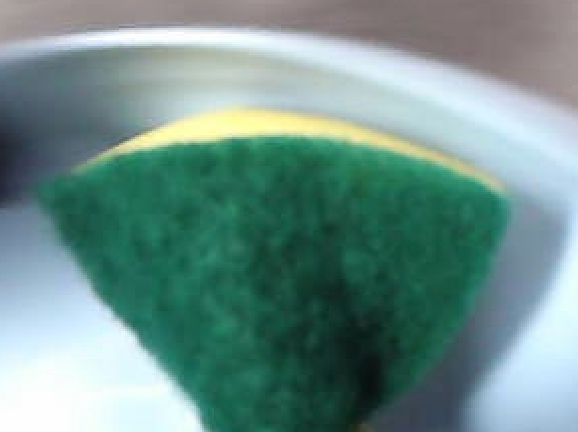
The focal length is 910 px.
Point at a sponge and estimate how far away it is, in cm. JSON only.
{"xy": [292, 257], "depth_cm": 10.9}
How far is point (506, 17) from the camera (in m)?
0.261
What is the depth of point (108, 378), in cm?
20.8
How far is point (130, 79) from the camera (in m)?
0.193
